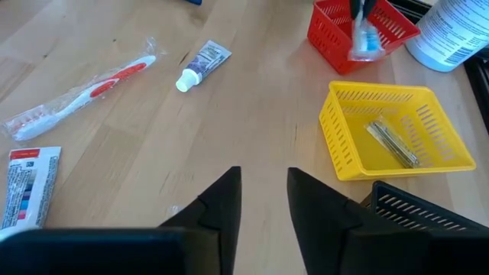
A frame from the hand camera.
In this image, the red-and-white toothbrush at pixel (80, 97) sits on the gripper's left.
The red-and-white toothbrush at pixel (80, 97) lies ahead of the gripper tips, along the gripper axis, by 6.1 in.
